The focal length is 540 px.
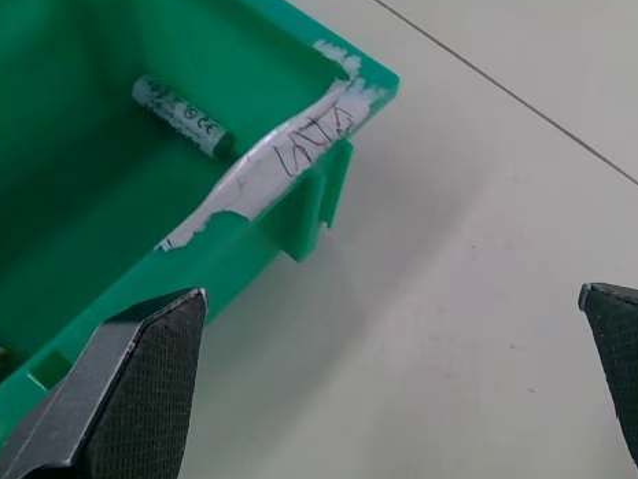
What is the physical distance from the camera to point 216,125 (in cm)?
22.1

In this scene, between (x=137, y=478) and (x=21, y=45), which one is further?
(x=21, y=45)

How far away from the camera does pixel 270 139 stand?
154mm

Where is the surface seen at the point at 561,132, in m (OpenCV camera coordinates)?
(0.115, -0.051, 0.260)

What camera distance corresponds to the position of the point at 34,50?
0.651ft

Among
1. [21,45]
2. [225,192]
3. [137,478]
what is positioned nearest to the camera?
[137,478]

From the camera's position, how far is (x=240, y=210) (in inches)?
5.58

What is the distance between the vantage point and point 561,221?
0.23 metres

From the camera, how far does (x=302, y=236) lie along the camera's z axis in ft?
0.63

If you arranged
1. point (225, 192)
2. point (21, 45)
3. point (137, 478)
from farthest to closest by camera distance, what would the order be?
point (21, 45) → point (225, 192) → point (137, 478)

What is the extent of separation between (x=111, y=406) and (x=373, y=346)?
0.14m

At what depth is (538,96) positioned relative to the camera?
0.886 feet

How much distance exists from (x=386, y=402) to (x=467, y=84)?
16.3 cm

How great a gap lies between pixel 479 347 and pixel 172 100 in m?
0.16

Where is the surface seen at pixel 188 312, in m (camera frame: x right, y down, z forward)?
(-0.022, 0.012, 0.090)

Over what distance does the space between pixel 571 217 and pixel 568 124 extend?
0.180 ft

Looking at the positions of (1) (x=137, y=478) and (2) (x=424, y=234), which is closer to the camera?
(1) (x=137, y=478)

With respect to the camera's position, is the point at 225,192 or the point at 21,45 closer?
the point at 225,192

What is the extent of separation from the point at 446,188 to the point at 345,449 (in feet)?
0.38

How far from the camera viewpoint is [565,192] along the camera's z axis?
0.794ft

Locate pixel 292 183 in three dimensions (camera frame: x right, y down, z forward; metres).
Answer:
(-0.007, -0.015, 0.152)

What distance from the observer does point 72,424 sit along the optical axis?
0.193 ft
